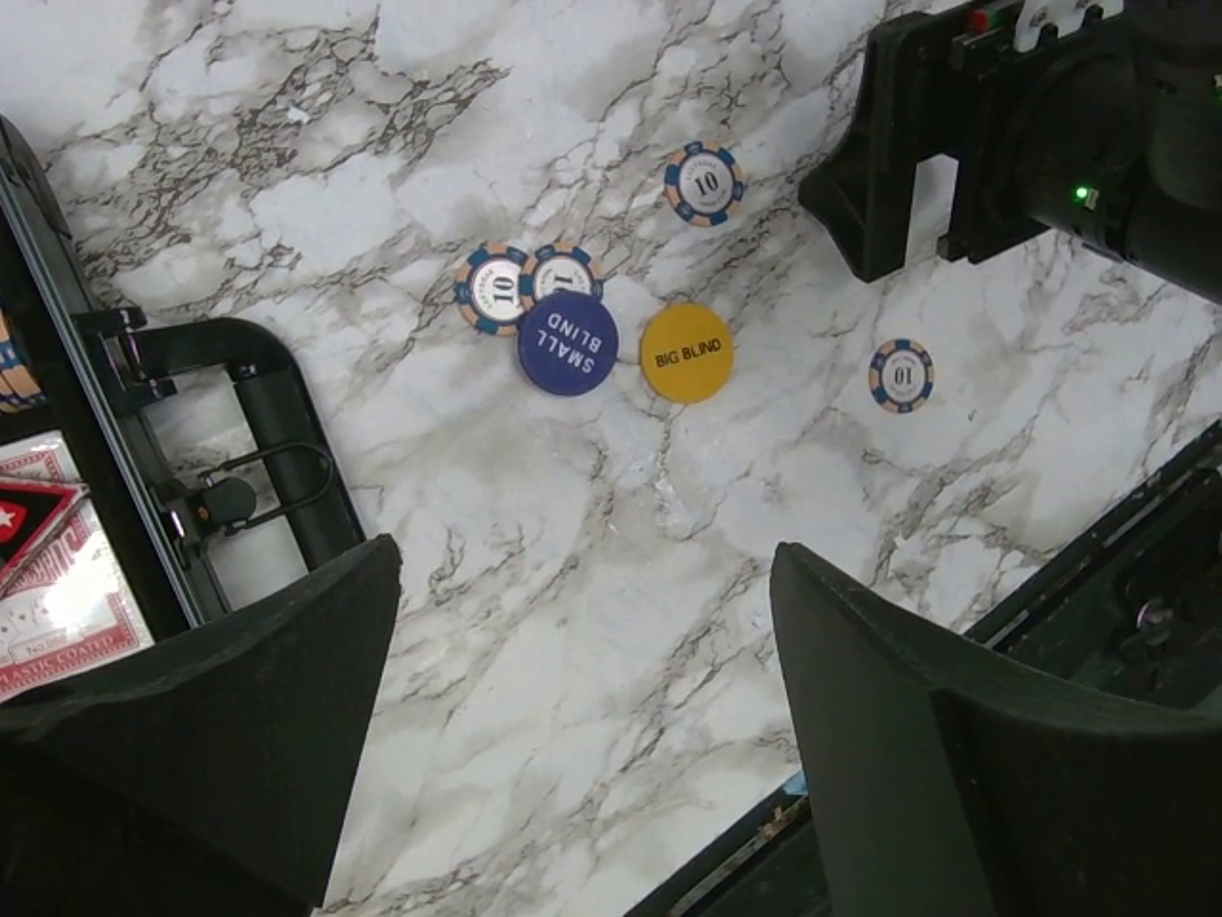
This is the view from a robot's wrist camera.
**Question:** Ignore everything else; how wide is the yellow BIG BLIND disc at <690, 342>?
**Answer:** 4.6 centimetres.

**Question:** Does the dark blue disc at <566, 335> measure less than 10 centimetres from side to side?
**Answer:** Yes.

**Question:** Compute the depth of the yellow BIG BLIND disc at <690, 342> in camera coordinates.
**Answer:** 36.2 centimetres.

